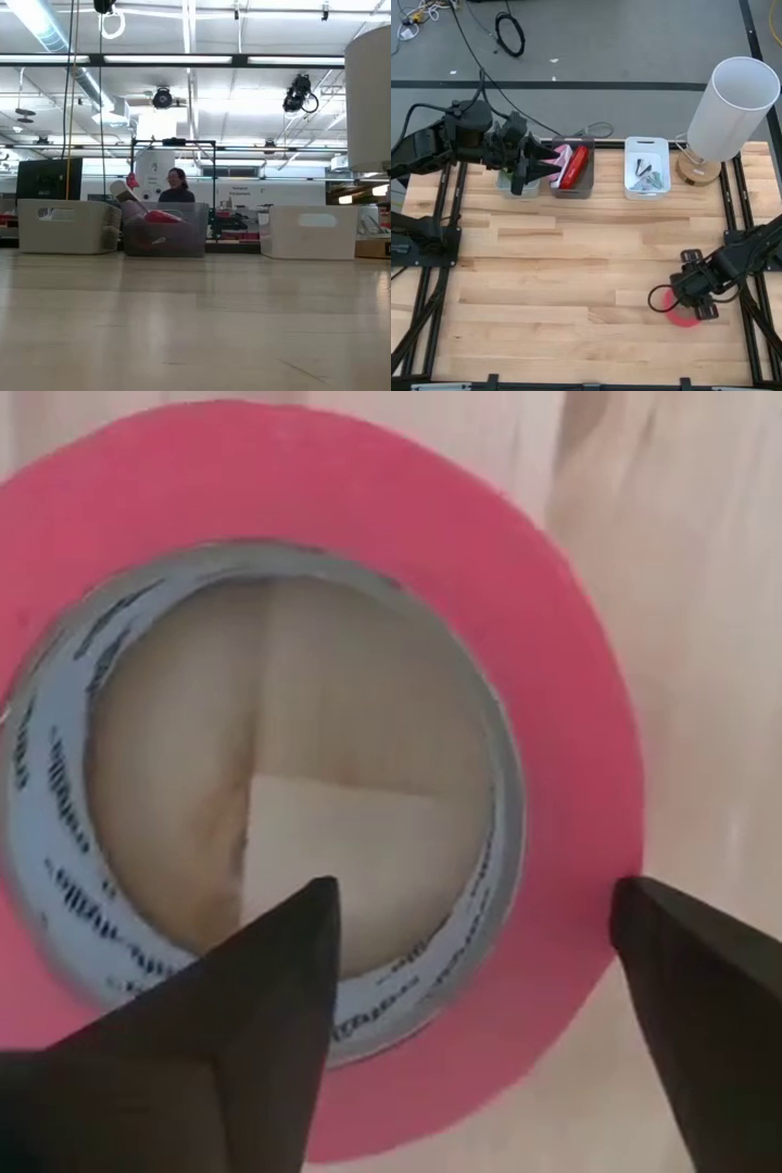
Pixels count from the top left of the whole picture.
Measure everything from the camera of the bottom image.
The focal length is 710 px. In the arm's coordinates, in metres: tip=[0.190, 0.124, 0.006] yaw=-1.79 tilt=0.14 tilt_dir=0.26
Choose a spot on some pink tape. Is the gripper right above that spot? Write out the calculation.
Pink tape: pixel (259, 761)
Going straight down, the gripper lands at: (492, 906)
Error right in the image ≈ -0.042 m
Error up in the image ≈ 0.018 m
Image right, in the arm's axes = (cos(yaw), sin(yaw)) = (cos(-1.79), sin(-1.79)) = (-0.217, -0.976)
Image up, in the arm's axes = (-sin(yaw), cos(yaw)) = (0.976, -0.217)
Move = error right × image right + error up × image up = -0.042 × (-0.217, -0.976) + 0.018 × (0.976, -0.217) = (0.027, 0.037) m
New position = tip + move = (0.190, 0.124) + (0.027, 0.037) = (0.217, 0.161) m
Distance to move = √(0.027² + 0.037²) = 0.046 m
Lined up (within 0.02 m)? 0.046 ≥ 0.02, so no
